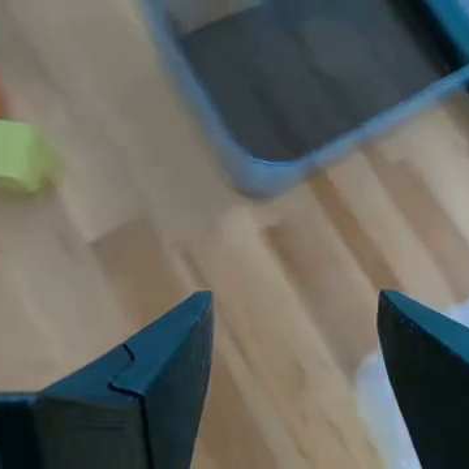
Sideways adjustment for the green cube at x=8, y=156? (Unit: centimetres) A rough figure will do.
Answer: The TCP must translate sideways to align with the green cube at x=8, y=156, by 15 centimetres to the left.
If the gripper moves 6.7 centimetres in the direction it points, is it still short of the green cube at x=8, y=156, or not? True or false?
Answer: True
